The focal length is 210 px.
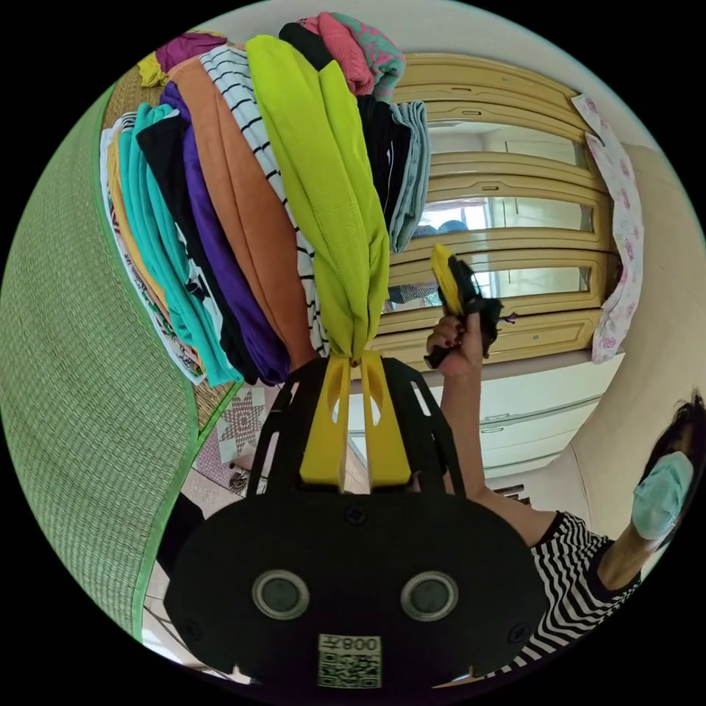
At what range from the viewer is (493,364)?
0.986 m
